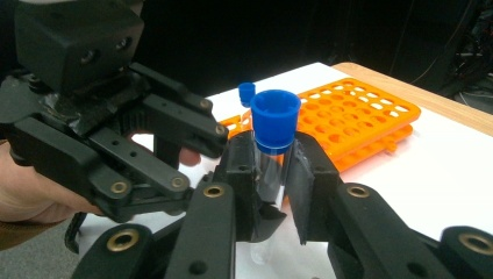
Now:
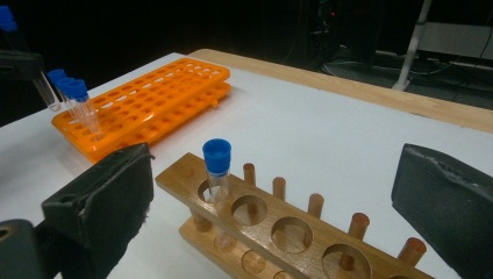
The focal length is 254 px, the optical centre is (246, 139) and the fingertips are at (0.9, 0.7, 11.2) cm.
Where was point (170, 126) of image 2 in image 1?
[340, 168]
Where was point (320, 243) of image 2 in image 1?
out of view
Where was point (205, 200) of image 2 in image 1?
out of view
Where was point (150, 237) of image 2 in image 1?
out of view
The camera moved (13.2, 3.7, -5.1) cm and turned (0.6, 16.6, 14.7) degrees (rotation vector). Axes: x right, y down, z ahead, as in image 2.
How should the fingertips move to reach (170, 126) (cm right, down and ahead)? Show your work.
Match in image 1: (340, 168)
Lens distortion: small
Without the rotation = (340, 168) rotated by (-0.6, -16.6, -14.7) degrees = (267, 155)
Disparity in x = 267 − 170 = 97 px
Pixels from centre = 267 − 246 = 21 px
Depth = (focal length × move right − pixels from centre × move ahead) / disparity = (254 × 13.2 − 21 × (-5.1)) / 97 = (3352.8 − (-107.1)) / 97 = 3459.9 / 97 = 35.7 cm
Right of the camera = (x − centre x) × depth / focal length = (170 − 246) × 35.7 / 254 = -10.7 cm
Down from the camera = (y − centre y) × depth / focal length = (126 − 139) × 35.7 / 254 = -1.8 cm
From the fingertips = (right, down, depth) − fingertips = (-10.7, -1.8, 35.7) − (0.9, 0.7, 11.2) = (-11.6, -2.5, 24.5) cm
If I closed now, would that point be between the fingertips? no
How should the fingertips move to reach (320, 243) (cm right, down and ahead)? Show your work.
Match in image 1: out of view, so can't triangulate
Depth ≈ 13.6 cm
Right of the camera = (x − centre x) × depth / focal length = (320 − 246) × 13.6 / 254 = 4.0 cm
Down from the camera = (y − centre y) × depth / focal length = (243 − 139) × 13.6 / 254 = 5.6 cm
From the fingertips = (right, down, depth) − fingertips = (4.0, 5.6, 13.6) − (0.9, 0.7, 11.2) = (3.1, 4.9, 2.4) cm
If I closed now, would that point be between the fingertips? no
